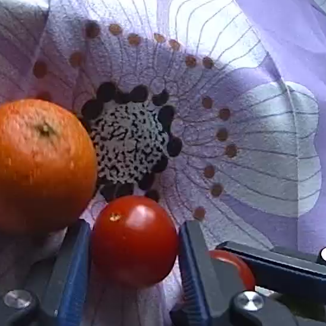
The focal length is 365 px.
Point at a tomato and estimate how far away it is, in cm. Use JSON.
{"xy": [134, 242], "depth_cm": 10.6}
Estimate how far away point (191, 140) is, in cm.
15.3
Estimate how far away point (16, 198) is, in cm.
9.1
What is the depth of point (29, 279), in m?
0.088
